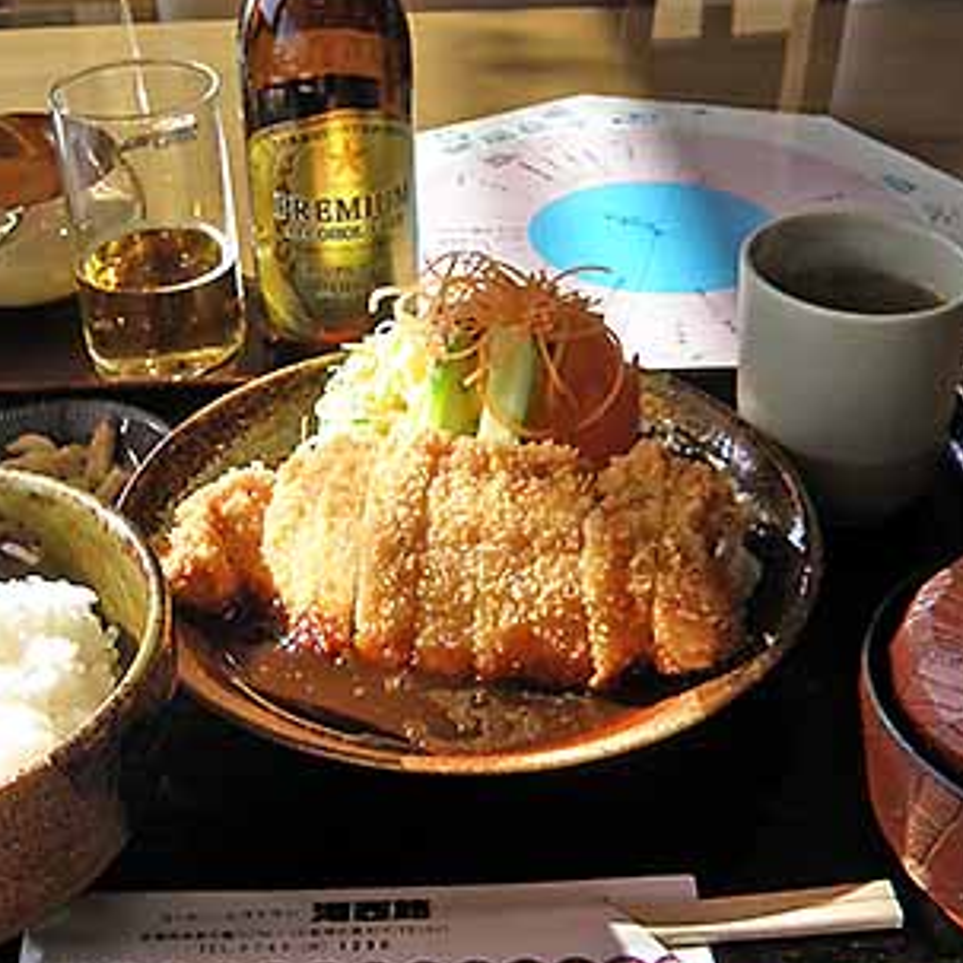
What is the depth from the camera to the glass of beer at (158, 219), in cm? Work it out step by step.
Edges: (132, 57), (170, 381)
Physical size across the line of sight ≈ 12.5 cm
Size in the image = sqrt((170 - 132)^2 + (381 - 57)^2) = 326 px
Focal length ≈ 1530 px
Depth = focal length * physical size / size in the image = 1530 * 12.5 / 326 = 58.7 cm
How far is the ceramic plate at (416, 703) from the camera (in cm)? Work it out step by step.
Edges: (119, 510), (822, 550)
Physical size across the line of sight ≈ 21.0 cm
Size in the image = sqrt((822 - 119)^2 + (550 - 510)^2) = 704 px
Depth = focal length * physical size / size in the image = 1530 * 21.0 / 704 = 45.6 cm
